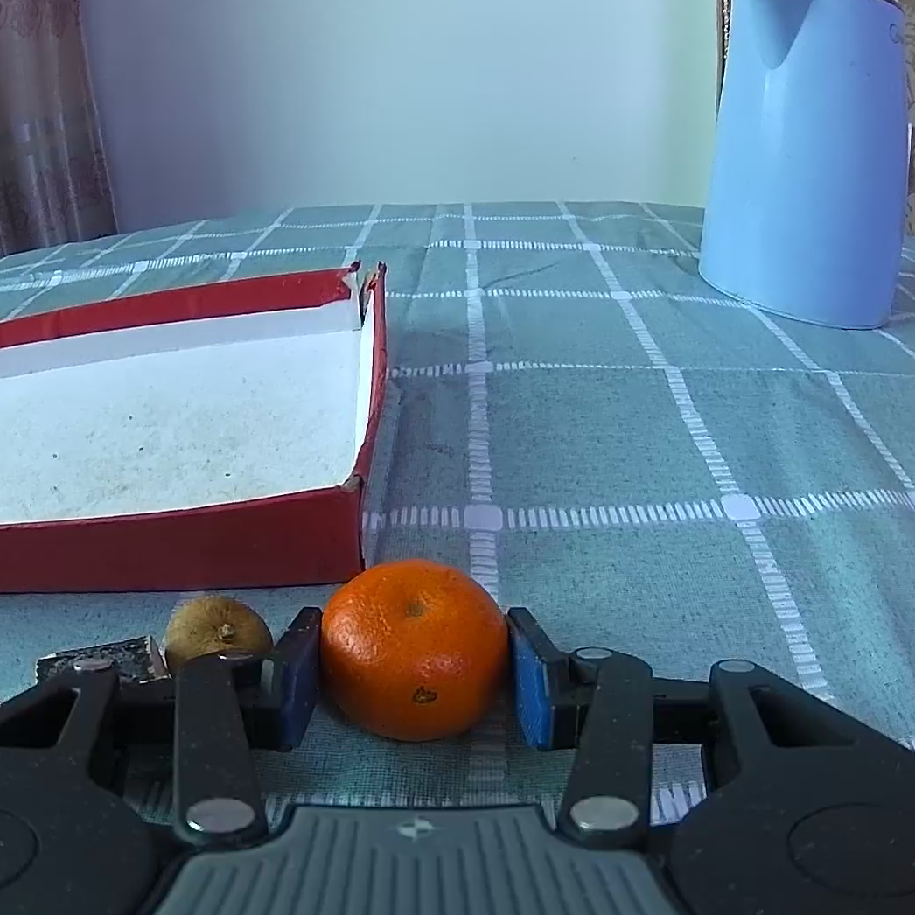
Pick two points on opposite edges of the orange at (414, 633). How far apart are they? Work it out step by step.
Actual size ≈ 3.9 cm
Edge pixels: (414, 559), (414, 742)
Size in pixels = 742 - 559 = 183 px
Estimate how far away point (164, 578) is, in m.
0.19
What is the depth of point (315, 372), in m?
0.31
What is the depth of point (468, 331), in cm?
34.3
